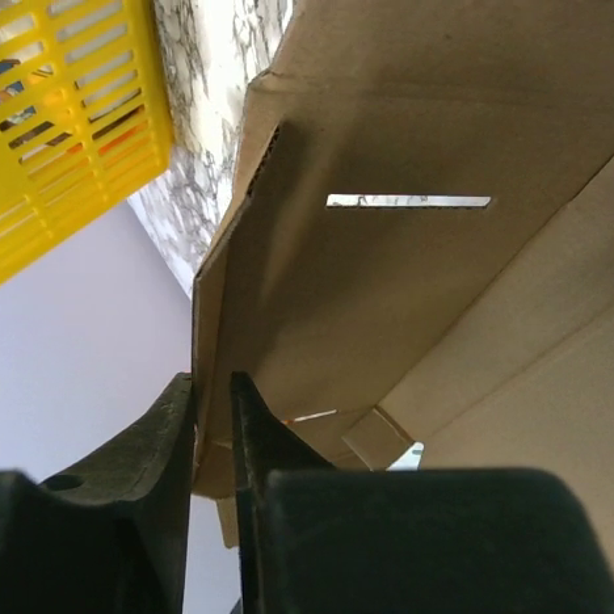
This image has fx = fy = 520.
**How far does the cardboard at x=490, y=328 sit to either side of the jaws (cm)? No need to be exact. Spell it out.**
Right: eight centimetres

